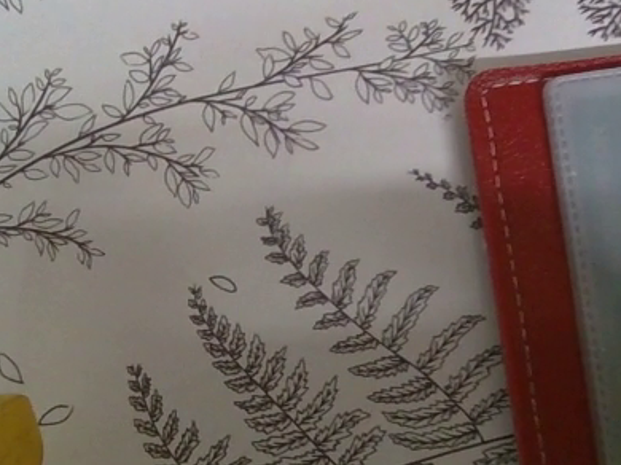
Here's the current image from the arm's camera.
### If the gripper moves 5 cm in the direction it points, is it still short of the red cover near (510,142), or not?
No.

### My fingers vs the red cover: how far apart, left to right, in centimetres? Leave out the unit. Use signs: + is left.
-3.0

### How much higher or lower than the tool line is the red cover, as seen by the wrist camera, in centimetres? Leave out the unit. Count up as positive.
3.1

